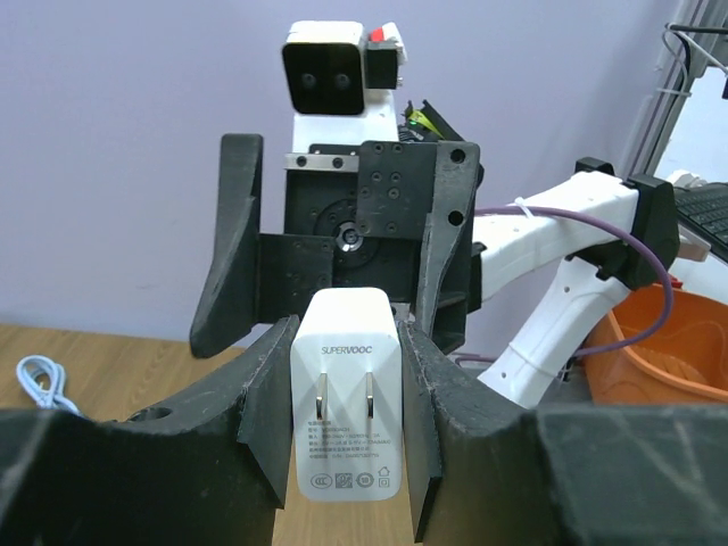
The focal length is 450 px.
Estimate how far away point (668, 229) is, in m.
0.44
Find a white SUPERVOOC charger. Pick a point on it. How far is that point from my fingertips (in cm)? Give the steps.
Where the fingertips would meet: at (349, 327), depth: about 14.9 cm
White SUPERVOOC charger: at (348, 387), depth: about 12.4 cm
Forward = object depth - fingertip depth = 12.4 - 14.9 = -2.5 cm
Right of the fingertips: about 0.1 cm
Down from the fingertips: about 1.4 cm
Distance = sqrt(forward^2 + right^2 + down^2) = sqrt((-2.5)^2 + 0.1^2 + 1.4^2) = 2.9 cm
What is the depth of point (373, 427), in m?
0.13
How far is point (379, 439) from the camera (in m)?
0.13
